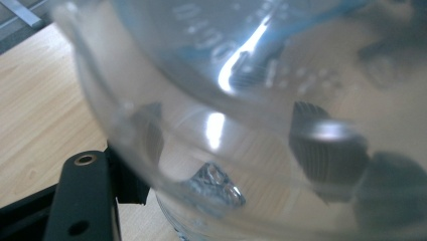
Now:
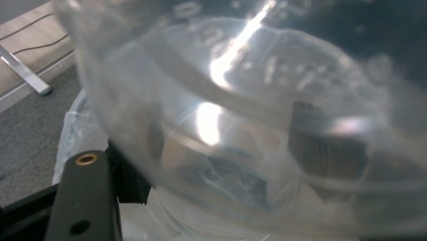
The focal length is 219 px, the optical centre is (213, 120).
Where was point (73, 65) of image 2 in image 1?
hidden
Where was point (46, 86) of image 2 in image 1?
[38, 19]
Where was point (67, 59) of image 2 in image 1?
out of view
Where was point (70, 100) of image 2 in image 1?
hidden
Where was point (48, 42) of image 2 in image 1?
out of view
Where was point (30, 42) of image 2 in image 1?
out of view
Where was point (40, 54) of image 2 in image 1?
out of view
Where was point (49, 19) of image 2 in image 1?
out of view
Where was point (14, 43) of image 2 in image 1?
out of view
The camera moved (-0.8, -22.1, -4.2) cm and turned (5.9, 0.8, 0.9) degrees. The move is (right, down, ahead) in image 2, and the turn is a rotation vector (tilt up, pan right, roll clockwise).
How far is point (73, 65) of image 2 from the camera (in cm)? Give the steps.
Match in image 1: hidden, so can't triangulate
Depth by eye ≈ 144.1 cm
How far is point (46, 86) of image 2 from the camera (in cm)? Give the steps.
Match in image 1: (38, 19)
Lens distortion: small
Without the rotation = (38, 19) rotated by (-5.9, -0.8, -0.9) degrees = (39, 47)
Disparity in y = 47 - 86 = -39 px
Pixels from centre = 47 - 120 = -73 px
Depth = (focal length * move down - pixels from centre * move ahead) / disparity = (219 * (-22.1) - (-73) * (-4.2)) / (-39) = (-4839.9 - 306.6) / (-39) = -5146.5 / (-39) = 132.0 cm
